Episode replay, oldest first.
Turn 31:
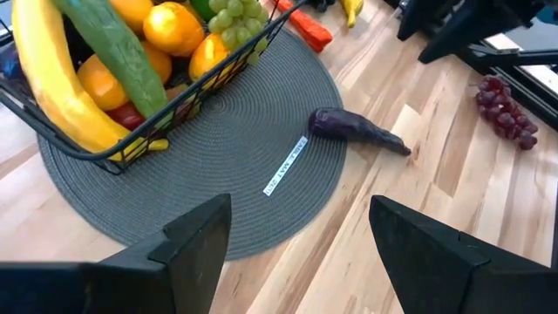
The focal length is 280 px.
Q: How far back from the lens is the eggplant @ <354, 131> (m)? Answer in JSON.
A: {"answer_m": 0.370}
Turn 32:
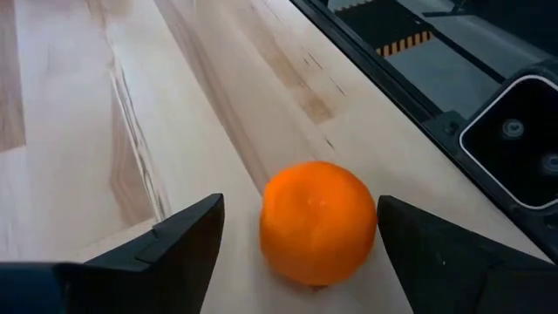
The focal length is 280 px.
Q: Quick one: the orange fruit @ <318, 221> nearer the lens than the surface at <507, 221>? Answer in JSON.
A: {"answer": true}
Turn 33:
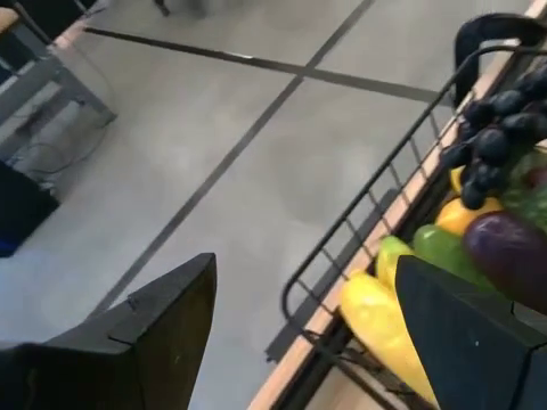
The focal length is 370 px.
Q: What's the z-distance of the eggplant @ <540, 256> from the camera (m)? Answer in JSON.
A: {"answer_m": 0.193}
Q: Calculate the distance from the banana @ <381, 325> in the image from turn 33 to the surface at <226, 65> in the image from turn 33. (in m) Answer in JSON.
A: {"answer_m": 2.455}
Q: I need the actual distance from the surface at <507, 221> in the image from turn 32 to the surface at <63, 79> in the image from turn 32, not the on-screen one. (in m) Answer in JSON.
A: {"answer_m": 0.236}
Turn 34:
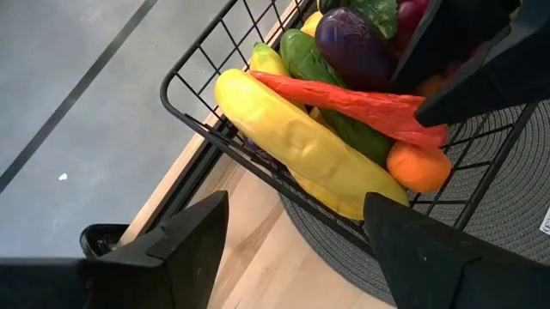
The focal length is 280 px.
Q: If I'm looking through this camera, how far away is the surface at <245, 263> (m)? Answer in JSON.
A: {"answer_m": 0.285}
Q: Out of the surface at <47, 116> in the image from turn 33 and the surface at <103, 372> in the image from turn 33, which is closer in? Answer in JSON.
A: {"answer": "surface at <103, 372> in the image from turn 33"}
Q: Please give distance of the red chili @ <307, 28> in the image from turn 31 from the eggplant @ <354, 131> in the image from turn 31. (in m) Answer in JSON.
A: {"answer_m": 0.183}
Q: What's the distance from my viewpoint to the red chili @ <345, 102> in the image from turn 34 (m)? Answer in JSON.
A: {"answer_m": 0.189}
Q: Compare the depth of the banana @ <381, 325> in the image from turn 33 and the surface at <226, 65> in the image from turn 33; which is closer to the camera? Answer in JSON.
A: {"answer": "banana @ <381, 325> in the image from turn 33"}
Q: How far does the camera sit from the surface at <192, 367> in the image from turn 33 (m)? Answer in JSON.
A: {"answer_m": 0.086}
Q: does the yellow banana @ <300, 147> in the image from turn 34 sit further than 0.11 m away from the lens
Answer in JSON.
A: {"answer": true}
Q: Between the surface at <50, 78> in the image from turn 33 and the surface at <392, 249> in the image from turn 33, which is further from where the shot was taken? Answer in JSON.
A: {"answer": "surface at <50, 78> in the image from turn 33"}
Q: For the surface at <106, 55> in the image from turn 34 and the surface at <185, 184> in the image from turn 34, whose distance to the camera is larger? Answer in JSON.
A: {"answer": "surface at <106, 55> in the image from turn 34"}
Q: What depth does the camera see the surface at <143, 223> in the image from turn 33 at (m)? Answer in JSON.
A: {"answer_m": 1.892}
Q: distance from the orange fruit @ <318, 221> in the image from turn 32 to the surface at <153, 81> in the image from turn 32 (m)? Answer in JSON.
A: {"answer_m": 0.127}
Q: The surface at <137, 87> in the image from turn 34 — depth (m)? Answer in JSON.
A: {"answer_m": 1.416}
